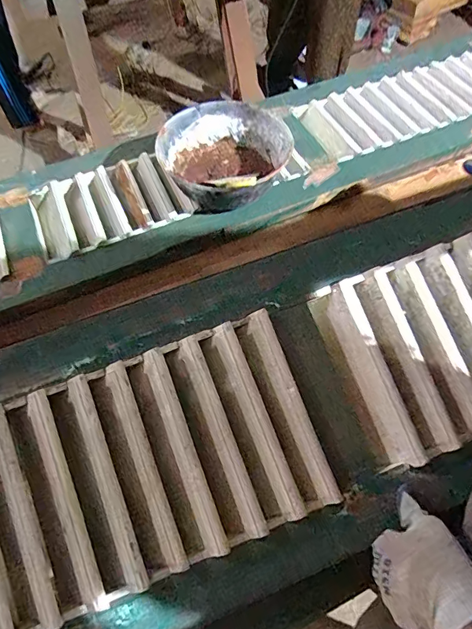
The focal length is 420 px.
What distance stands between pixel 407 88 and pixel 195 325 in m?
0.724

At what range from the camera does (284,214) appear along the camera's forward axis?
0.719 meters

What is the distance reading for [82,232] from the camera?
769 millimetres

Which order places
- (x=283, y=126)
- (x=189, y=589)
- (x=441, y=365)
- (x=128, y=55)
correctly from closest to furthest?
(x=189, y=589) → (x=441, y=365) → (x=283, y=126) → (x=128, y=55)

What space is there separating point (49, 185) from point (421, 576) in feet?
2.537

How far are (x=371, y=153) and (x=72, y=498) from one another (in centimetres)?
70.2

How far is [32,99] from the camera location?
2.103 m

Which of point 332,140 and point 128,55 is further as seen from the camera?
point 128,55

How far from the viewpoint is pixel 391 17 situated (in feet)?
7.514

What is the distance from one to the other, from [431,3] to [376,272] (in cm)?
249.5

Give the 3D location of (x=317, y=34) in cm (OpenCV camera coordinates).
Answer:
(30.8, -105.6, 159.8)

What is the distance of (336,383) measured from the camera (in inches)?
19.24

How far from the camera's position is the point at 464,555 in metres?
0.366

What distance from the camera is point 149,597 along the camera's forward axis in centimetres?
41.6

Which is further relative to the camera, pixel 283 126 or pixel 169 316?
pixel 283 126

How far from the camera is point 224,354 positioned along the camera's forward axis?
0.476 meters

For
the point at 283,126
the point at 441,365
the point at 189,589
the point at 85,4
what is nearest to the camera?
the point at 189,589

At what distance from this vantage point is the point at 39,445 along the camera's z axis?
1.449 ft

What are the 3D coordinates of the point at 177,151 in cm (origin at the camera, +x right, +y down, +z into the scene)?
(-9.8, -27.6, 71.6)

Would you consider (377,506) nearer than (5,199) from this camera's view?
Yes

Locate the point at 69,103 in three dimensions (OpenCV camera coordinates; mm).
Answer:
(-812, -1032, 2072)

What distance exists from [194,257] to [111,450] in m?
0.347

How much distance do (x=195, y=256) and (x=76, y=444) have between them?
350 millimetres
